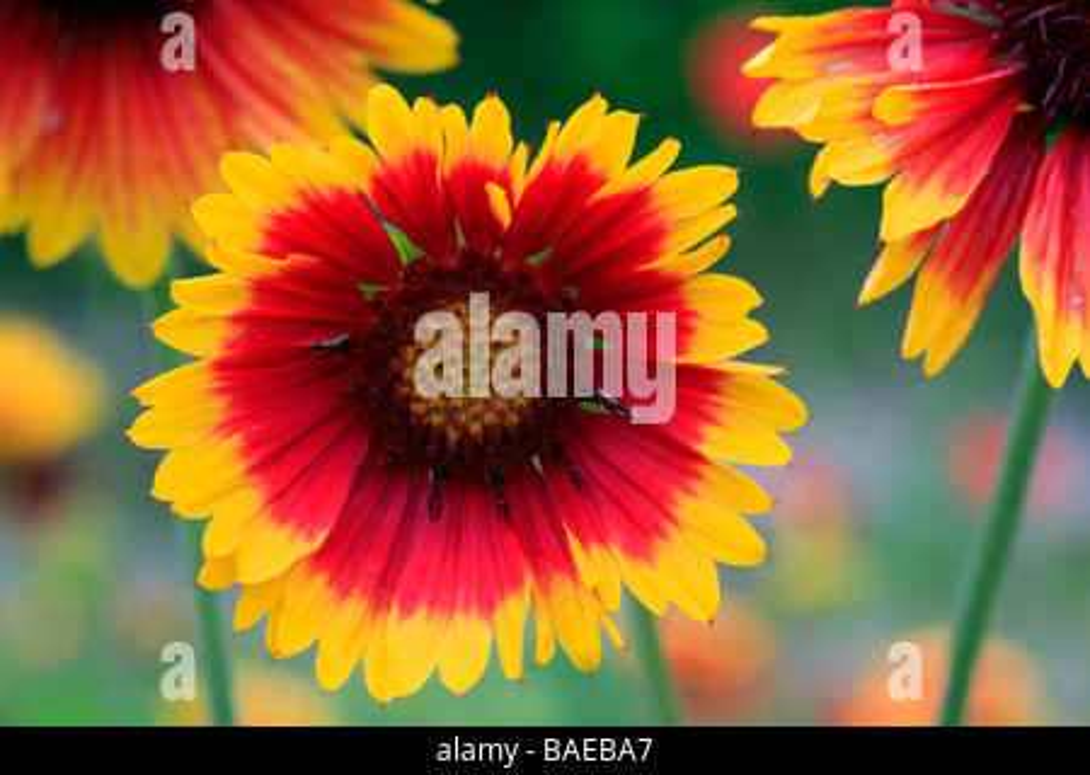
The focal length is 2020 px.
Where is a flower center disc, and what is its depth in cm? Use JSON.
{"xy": [471, 408], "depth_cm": 23.5}
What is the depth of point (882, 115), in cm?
21.4
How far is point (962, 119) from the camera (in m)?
0.22
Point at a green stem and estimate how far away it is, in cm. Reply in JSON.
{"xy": [192, 563], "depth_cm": 23.4}
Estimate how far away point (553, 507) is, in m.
0.23
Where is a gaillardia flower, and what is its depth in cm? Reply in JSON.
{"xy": [446, 468], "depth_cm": 23.1}
